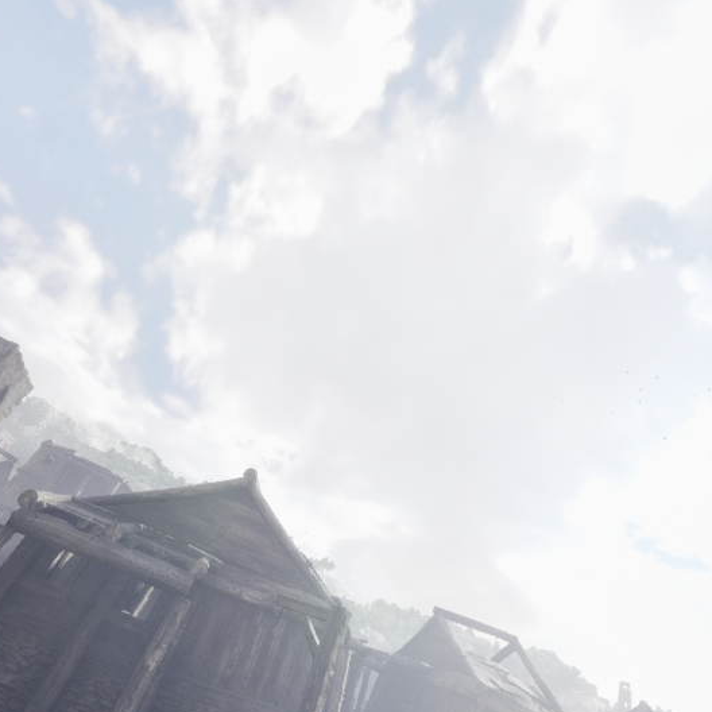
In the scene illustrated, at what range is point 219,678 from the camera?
1087cm

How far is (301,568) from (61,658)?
640 cm

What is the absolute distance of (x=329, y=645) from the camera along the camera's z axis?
22.6 feet

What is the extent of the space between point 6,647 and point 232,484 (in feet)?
21.8

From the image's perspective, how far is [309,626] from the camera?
730 cm

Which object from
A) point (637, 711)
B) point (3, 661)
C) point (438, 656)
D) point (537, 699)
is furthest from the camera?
point (637, 711)

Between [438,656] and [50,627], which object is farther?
[438,656]

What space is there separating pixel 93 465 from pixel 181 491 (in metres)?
28.3

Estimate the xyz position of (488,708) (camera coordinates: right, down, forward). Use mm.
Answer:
(5632, 15077, 17373)

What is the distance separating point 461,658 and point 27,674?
17.7 meters

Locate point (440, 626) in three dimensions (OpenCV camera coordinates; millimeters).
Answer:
(4554, 14797, 22466)

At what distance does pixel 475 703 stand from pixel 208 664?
12.7 m

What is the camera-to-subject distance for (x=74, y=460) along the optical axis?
35.2 m

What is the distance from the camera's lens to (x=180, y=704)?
10.4 metres

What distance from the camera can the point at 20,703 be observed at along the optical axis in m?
9.54

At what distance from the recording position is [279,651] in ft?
38.3

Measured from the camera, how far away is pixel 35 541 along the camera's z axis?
11239mm

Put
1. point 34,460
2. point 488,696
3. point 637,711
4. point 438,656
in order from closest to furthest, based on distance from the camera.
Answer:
point 488,696 → point 438,656 → point 637,711 → point 34,460

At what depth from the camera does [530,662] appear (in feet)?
71.5

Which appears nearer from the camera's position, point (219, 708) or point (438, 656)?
point (219, 708)

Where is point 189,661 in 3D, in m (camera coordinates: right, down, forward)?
(-4.50, 8.30, 10.97)

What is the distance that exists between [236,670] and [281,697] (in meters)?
1.43

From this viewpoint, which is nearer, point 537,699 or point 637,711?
point 537,699
